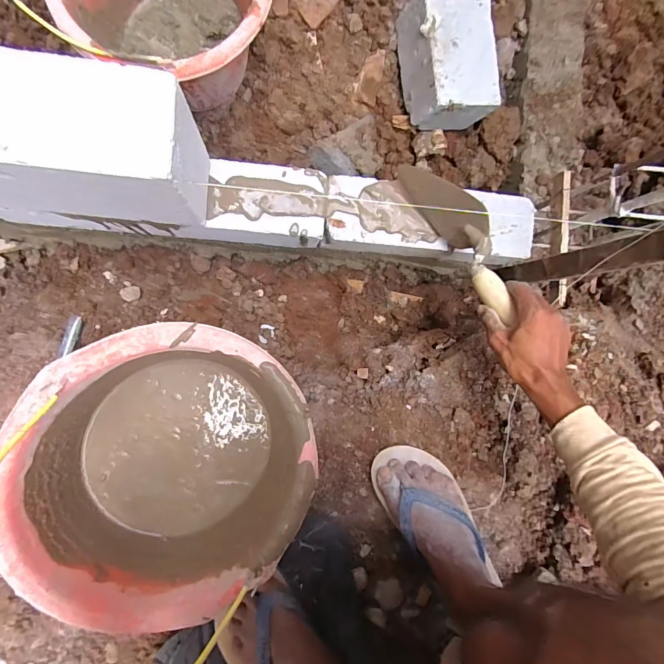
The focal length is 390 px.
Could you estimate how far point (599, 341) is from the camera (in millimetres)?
660

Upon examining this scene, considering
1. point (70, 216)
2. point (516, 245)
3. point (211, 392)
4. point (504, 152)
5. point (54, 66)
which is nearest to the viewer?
point (54, 66)

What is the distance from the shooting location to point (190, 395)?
1.496 ft

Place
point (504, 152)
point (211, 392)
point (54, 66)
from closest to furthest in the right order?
point (54, 66) < point (211, 392) < point (504, 152)

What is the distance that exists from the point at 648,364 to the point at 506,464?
0.305 meters

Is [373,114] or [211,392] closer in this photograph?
[211,392]

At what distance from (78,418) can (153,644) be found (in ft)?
1.093

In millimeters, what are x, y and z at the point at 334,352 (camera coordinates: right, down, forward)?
(3, 36, 683)

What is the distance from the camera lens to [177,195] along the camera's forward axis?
16.12 inches

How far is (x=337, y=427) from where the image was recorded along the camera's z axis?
0.594 metres

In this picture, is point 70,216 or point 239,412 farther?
point 70,216

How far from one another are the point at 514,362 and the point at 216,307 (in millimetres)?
481

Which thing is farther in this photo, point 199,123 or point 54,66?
point 199,123

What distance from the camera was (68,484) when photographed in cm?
41.4

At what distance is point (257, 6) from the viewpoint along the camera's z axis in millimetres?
509

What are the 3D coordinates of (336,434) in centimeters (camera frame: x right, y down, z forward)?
(0.6, 15.6, 58.9)

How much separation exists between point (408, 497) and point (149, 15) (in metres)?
0.862

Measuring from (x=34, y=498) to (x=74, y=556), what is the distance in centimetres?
7.1

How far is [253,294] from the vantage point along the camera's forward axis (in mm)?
719

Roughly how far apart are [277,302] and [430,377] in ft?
0.999

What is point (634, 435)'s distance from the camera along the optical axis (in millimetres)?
617

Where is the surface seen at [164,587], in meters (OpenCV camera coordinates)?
(-0.174, 0.263, 0.396)

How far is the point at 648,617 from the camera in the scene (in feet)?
0.505
